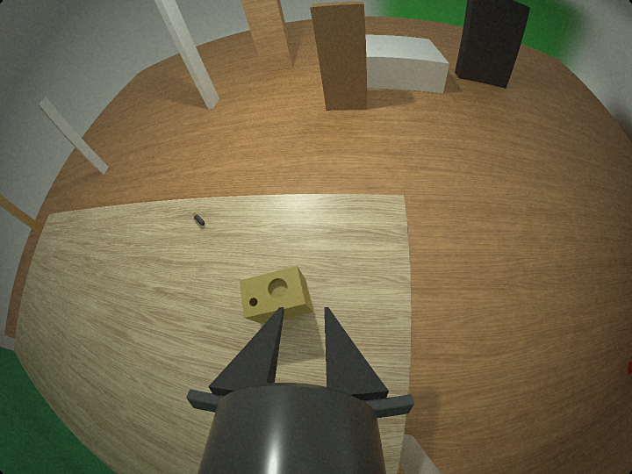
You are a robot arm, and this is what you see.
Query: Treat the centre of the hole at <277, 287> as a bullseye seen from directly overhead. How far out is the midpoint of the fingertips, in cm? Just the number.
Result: 9
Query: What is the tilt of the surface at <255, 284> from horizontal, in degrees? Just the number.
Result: 0
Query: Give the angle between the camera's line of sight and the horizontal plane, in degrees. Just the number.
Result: 63
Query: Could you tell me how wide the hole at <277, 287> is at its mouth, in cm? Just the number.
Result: 3
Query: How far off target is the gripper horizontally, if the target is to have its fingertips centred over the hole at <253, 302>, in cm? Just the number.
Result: 11
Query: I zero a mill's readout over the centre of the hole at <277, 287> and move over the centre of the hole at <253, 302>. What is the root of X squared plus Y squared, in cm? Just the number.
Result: 4
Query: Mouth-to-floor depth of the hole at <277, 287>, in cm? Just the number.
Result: 1
